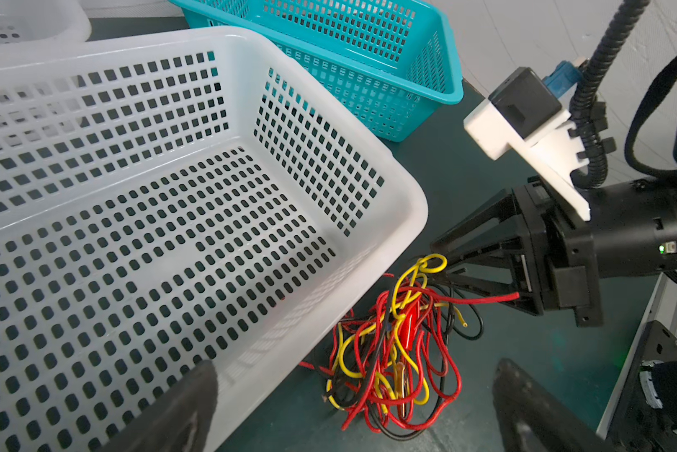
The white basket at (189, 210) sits 24.5 cm from the gripper's fingertips.
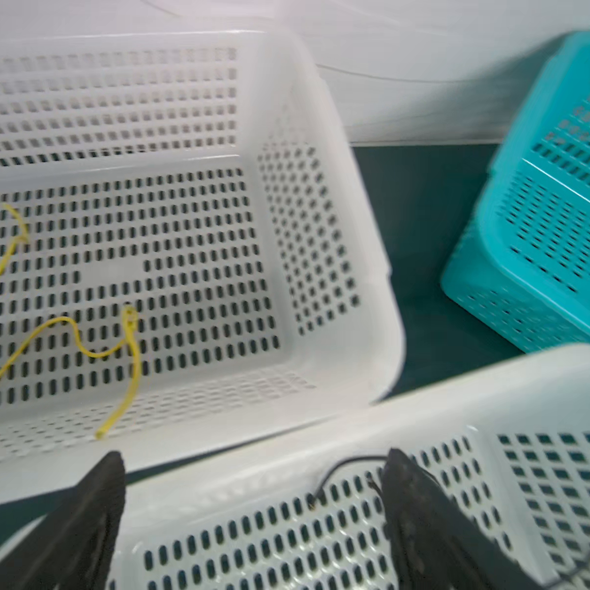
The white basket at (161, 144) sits 27.9 cm from the gripper's fingertips.
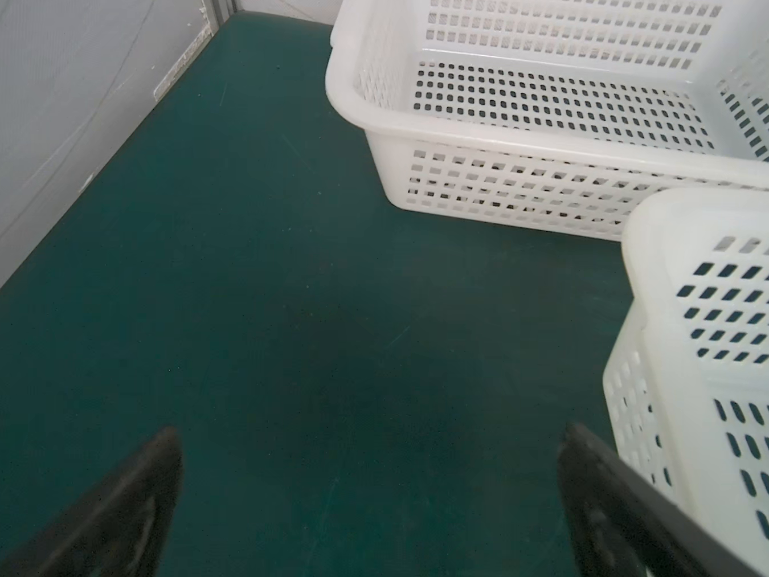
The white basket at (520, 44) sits 37.8 cm from the gripper's fingertips.
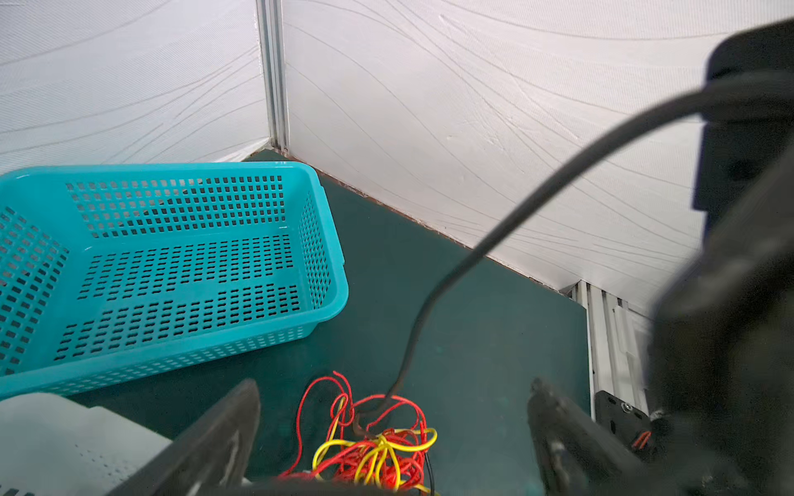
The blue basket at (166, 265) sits 43.7 cm from the gripper's fingertips.
